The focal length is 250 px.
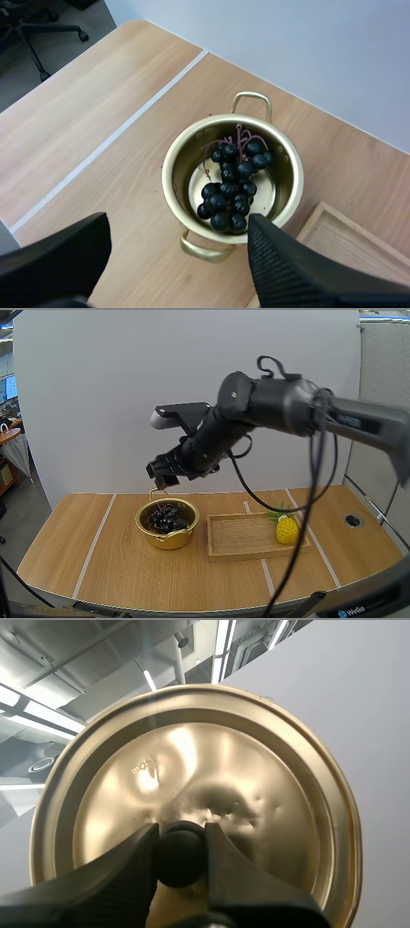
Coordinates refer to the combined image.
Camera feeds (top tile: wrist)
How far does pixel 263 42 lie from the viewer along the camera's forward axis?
387 millimetres

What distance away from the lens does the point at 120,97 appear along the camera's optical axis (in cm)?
45.9

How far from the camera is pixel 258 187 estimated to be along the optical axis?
351 mm

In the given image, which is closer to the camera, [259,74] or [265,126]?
[265,126]

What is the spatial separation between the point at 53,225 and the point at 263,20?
42.5 cm

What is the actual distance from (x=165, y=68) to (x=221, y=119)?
220 mm

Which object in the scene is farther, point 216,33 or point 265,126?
point 216,33

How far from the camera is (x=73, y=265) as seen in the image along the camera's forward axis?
3.43 inches

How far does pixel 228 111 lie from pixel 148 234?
231 millimetres

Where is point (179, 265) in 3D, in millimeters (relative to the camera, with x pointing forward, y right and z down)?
(317, -34, 140)

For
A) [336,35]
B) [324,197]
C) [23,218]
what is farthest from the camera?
[23,218]

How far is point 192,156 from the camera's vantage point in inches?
13.90

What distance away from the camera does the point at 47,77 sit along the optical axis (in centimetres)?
149.3

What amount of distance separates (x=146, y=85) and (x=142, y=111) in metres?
0.061

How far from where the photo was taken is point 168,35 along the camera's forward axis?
20.88 inches

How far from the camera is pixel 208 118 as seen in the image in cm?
33.4

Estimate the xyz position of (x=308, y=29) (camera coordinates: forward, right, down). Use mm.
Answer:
(320, 132, -165)
